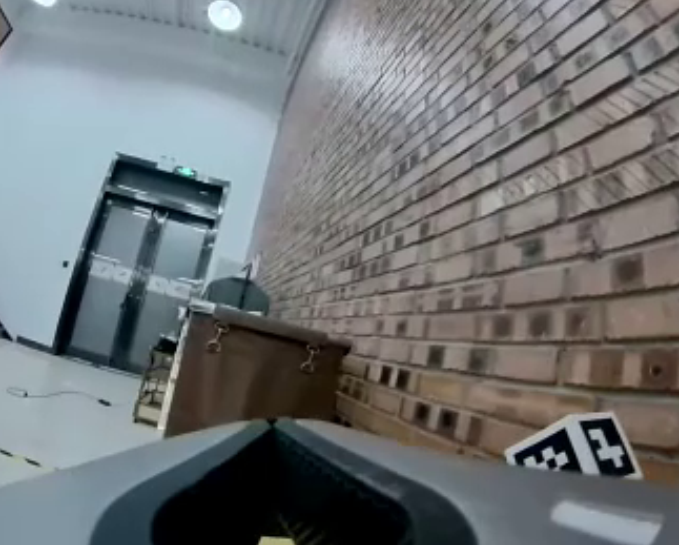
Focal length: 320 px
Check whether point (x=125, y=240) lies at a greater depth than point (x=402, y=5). Yes
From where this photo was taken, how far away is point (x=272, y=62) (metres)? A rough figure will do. 5.1 metres
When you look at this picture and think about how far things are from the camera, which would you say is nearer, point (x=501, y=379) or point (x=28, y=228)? Point (x=501, y=379)
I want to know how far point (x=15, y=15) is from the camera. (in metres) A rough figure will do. 2.9 metres
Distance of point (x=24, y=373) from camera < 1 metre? No
